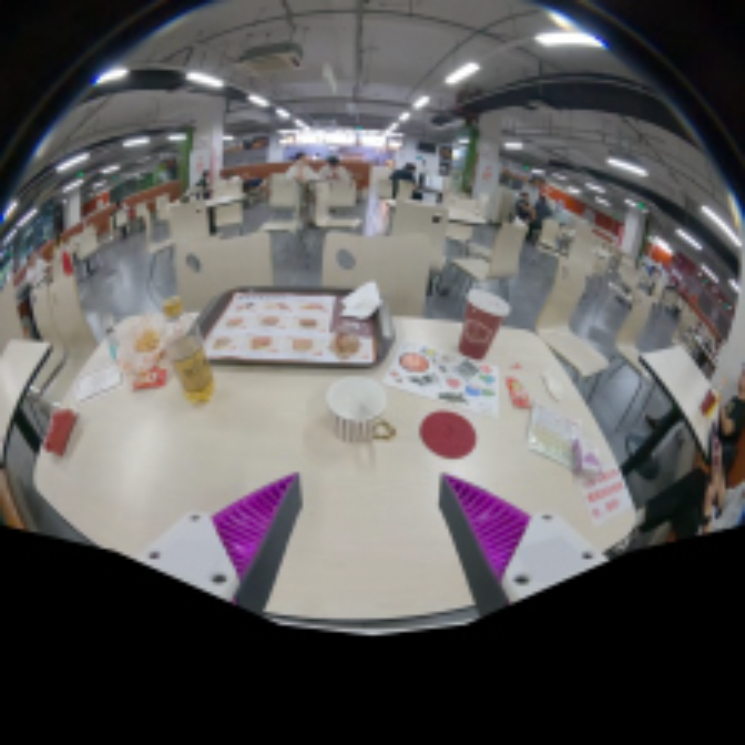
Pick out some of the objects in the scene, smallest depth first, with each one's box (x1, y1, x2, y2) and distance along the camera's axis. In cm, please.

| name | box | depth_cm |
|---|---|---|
| white striped cup | [326, 376, 396, 442] | 42.3 |
| red round coaster | [419, 412, 476, 459] | 44.0 |
| sticker sheet | [529, 402, 582, 469] | 45.0 |
| clear plastic packet | [116, 313, 166, 379] | 46.9 |
| red paper cup | [459, 289, 509, 359] | 52.3 |
| sticker sheet | [382, 343, 499, 419] | 55.0 |
| brown serving tray | [196, 286, 396, 369] | 59.1 |
| sticker sheet | [206, 293, 376, 366] | 59.3 |
| white crumpled napkin | [343, 283, 382, 319] | 66.6 |
| beige chair | [176, 233, 273, 313] | 78.8 |
| beige chair | [323, 233, 432, 316] | 88.8 |
| beige chair | [535, 259, 609, 379] | 141.7 |
| beige chair | [389, 200, 449, 276] | 162.1 |
| beige chair | [170, 200, 210, 243] | 178.2 |
| beige chair | [449, 223, 529, 296] | 179.4 |
| beige chair | [263, 173, 299, 233] | 315.6 |

